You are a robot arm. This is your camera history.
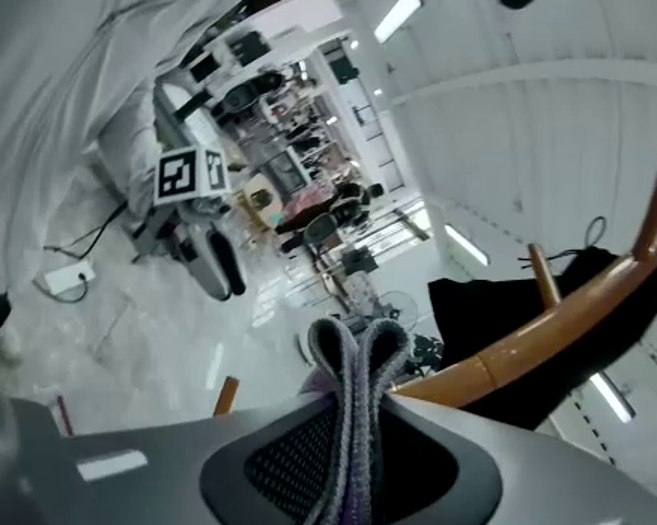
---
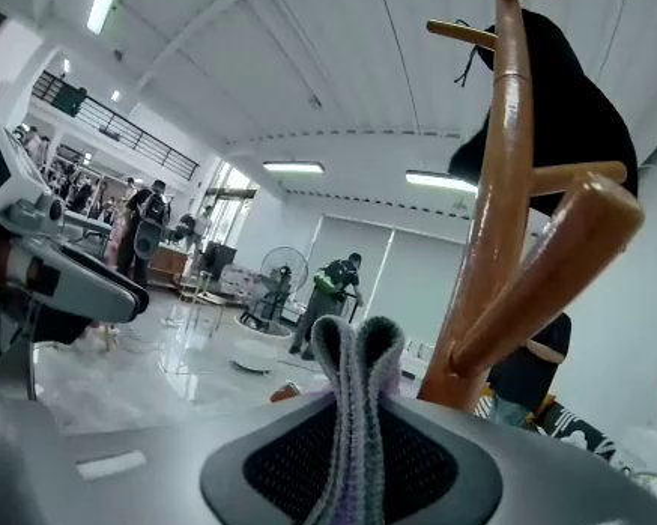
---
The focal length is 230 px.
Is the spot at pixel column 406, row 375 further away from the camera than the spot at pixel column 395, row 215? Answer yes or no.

no

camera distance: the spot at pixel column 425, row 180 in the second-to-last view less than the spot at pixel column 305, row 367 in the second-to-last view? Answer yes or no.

no

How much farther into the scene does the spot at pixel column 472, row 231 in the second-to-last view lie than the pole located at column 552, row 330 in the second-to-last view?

3.11 metres, approximately.

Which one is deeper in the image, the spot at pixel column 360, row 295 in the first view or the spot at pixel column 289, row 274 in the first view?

The more distant is the spot at pixel column 360, row 295 in the first view.

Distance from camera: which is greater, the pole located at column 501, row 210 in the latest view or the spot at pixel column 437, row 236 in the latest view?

The spot at pixel column 437, row 236 in the latest view is farther.

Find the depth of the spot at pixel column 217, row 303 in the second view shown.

The depth is 2.64 metres.

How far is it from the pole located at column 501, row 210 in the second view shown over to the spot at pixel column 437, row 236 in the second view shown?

Roughly 4.03 metres.

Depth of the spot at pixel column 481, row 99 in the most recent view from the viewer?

Around 1.42 metres.

